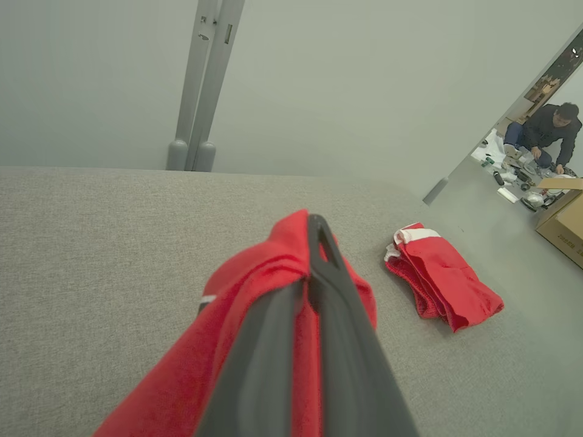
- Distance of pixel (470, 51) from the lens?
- 82.8cm
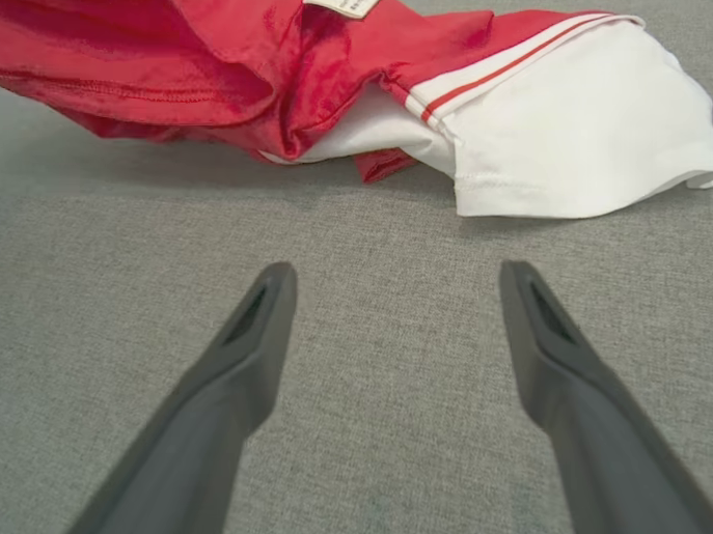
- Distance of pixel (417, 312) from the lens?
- 21.2cm
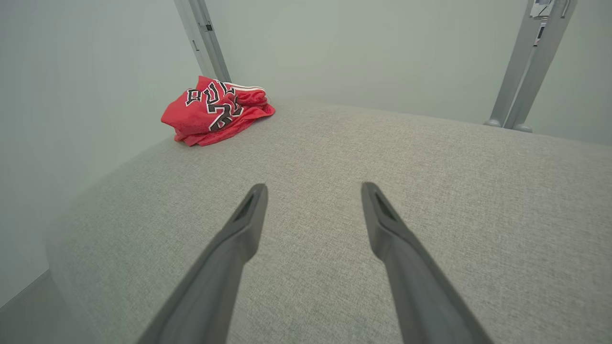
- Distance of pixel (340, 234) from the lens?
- 23.0cm
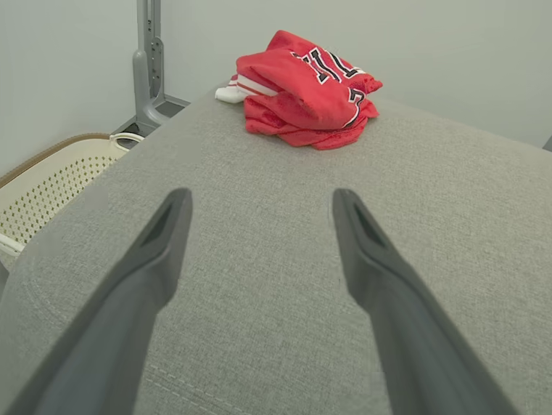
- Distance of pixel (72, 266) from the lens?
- 25.6cm
